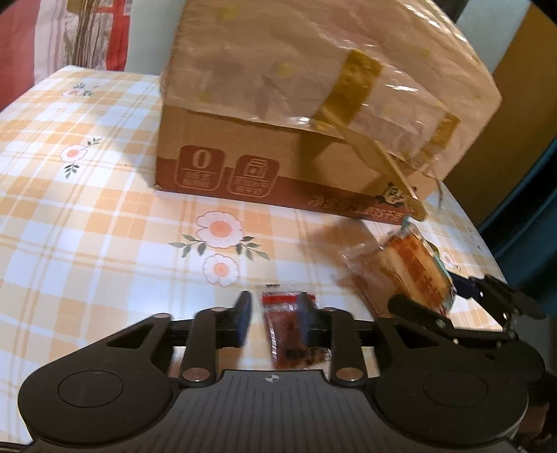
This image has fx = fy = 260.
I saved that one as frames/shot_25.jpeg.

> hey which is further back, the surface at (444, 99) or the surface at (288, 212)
surface at (288, 212)
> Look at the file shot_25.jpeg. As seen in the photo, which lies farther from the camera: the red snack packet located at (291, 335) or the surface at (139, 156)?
surface at (139, 156)
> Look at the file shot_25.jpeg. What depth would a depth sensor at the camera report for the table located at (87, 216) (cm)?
17
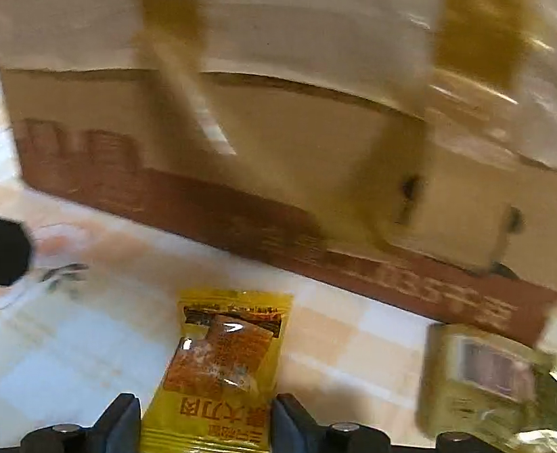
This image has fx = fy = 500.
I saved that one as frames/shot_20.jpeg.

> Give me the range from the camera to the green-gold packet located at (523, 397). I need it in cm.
17
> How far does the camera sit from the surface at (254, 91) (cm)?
18
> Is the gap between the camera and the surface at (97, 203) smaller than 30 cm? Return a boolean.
True
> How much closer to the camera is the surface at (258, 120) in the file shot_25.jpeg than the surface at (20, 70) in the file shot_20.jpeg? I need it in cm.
6
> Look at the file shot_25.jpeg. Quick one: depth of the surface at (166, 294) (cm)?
16
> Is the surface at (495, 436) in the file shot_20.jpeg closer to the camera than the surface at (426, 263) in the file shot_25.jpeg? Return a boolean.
True
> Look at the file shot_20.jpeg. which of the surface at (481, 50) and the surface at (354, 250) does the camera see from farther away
surface at (354, 250)
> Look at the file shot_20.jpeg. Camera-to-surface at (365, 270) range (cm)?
21
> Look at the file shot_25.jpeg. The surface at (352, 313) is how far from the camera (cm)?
20
